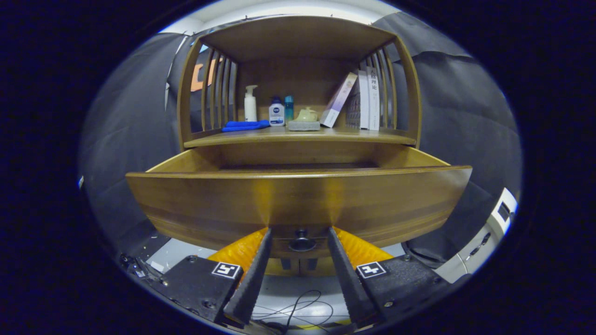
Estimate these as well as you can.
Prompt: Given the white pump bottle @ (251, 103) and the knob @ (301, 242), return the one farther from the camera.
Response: white pump bottle

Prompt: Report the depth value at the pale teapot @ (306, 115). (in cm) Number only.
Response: 32

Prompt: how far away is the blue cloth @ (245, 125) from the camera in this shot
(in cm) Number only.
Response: 45

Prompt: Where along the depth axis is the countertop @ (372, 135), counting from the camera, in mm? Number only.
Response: 291

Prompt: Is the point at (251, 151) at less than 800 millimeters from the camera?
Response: Yes.

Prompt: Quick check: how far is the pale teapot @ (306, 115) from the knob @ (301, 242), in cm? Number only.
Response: 30

